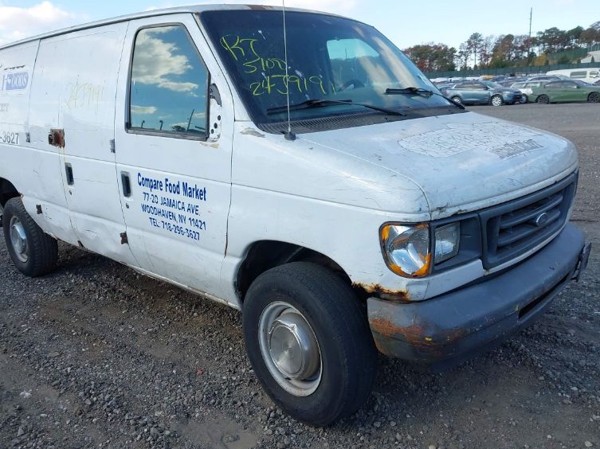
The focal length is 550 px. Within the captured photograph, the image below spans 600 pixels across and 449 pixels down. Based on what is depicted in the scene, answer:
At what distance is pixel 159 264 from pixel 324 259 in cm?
132

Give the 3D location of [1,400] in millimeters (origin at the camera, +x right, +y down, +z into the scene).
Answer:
(-1820, 1073, 3320)

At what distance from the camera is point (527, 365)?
3.46 metres

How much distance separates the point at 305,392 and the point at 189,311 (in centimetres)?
177

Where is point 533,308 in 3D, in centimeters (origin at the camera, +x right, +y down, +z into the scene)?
(122, 44, 291)

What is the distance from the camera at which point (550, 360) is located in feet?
11.5

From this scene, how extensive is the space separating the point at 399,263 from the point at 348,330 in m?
0.43

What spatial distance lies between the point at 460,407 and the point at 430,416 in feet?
0.66

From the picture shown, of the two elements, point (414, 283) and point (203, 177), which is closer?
point (414, 283)

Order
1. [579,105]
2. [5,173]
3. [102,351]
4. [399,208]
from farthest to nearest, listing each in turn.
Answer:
[579,105]
[5,173]
[102,351]
[399,208]

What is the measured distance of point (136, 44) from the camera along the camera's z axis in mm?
3667

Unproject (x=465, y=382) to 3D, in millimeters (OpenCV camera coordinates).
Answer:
(999, 954, 3353)

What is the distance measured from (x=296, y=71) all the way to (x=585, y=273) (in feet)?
10.5

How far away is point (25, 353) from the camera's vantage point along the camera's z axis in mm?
3886

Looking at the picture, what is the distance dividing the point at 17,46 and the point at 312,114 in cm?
354

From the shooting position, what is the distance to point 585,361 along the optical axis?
3.47 meters

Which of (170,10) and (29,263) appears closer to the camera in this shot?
(170,10)

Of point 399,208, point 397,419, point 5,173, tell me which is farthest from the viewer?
point 5,173

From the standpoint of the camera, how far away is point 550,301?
3.09 metres

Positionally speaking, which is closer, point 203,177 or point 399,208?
point 399,208

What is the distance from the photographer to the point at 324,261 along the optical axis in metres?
2.99

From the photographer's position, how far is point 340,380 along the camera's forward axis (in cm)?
271

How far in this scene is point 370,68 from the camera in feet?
12.5
